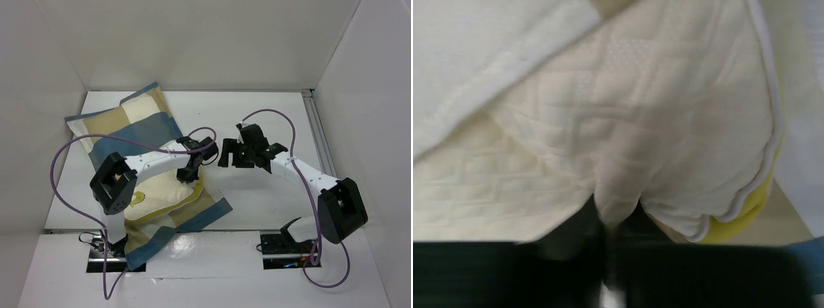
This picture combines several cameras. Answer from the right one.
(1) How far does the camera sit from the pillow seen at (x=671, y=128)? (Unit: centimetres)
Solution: approx. 9.0 cm
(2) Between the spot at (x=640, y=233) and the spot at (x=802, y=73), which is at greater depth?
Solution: the spot at (x=802, y=73)
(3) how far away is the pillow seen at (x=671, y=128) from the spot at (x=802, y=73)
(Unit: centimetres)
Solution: approx. 10.0 cm
